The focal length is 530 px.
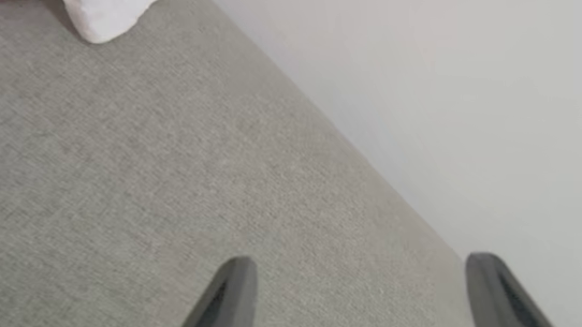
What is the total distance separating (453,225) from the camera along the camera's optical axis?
2.303 ft

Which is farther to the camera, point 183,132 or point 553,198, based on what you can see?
point 553,198

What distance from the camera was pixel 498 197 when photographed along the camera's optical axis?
66.8 centimetres

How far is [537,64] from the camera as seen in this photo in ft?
1.848

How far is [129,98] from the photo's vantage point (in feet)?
0.912

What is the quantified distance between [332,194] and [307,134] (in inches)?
2.14

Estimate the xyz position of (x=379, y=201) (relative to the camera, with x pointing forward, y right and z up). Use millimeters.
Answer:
(410, 69, -30)

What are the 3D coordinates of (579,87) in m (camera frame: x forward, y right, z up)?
(0.568, 0.326, 0.088)

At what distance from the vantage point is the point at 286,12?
1.920ft

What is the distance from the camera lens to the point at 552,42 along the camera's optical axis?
547mm

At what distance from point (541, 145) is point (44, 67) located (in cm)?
55.0

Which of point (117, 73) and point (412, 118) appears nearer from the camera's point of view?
point (117, 73)

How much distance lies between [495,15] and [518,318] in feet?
1.744

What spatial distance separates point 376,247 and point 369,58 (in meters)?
0.297

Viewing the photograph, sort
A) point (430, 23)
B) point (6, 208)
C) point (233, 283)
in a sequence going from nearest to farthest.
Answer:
1. point (233, 283)
2. point (6, 208)
3. point (430, 23)

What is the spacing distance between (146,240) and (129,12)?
0.455 ft

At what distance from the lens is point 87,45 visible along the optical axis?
28.3cm

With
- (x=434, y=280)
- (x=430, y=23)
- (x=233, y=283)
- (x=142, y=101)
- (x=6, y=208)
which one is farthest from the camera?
(x=430, y=23)

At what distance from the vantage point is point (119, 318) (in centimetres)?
20.3

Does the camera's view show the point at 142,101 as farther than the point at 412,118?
No

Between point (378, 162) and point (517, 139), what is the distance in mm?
173

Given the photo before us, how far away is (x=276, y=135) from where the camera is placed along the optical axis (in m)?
0.353

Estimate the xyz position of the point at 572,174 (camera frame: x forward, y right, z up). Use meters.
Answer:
(0.629, 0.354, -0.013)
